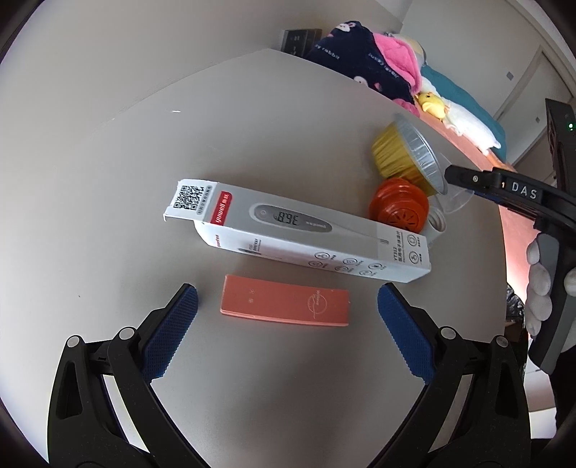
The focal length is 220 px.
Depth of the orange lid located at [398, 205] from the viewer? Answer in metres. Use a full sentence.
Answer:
Along the camera's viewing axis, the orange lid located at [398, 205] is 0.13 m out.
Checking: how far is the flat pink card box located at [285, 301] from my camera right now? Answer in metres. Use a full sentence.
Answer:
Along the camera's viewing axis, the flat pink card box located at [285, 301] is 0.10 m out.
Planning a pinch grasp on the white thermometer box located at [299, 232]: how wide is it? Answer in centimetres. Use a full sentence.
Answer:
To grasp the white thermometer box located at [299, 232], the gripper must open about 4 cm.
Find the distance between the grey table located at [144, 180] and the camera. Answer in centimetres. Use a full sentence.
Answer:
The camera is separated from the grey table located at [144, 180] by 14 cm.
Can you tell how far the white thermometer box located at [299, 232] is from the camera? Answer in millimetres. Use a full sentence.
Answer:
The z-distance from the camera to the white thermometer box located at [299, 232] is 114 mm.
